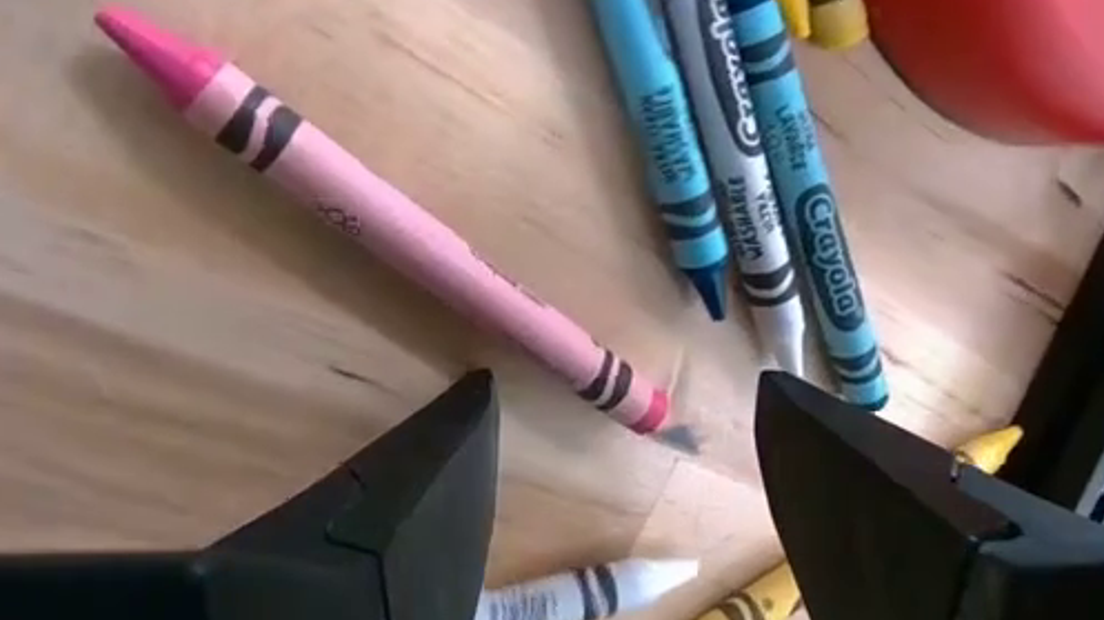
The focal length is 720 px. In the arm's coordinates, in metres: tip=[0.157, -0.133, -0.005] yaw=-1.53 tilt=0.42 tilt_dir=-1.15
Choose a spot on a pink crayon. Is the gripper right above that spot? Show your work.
Pink crayon: at (216, 96)
Going straight down, the gripper lands at: (625, 388)
Offset right in the image ≈ -0.054 m
Offset up in the image ≈ 0.043 m
Image right, in the arm's axes = (cos(yaw), sin(yaw)) = (cos(-1.53), sin(-1.53)) = (0.041, -0.999)
Image up, in the arm's axes = (-sin(yaw), cos(yaw)) = (0.999, 0.041)
Move = offset right · image right + offset up · image up = -0.054 · (0.041, -0.999) + 0.043 · (0.999, 0.041) = (0.041, 0.056) m
New position = tip + move = (0.157, -0.133) + (0.041, 0.056) = (0.198, -0.077) m
Length of the move = √(0.041² + 0.056²) = 0.069 m
Lined up (within 0.02 m)? 0.069 ≥ 0.02, so no
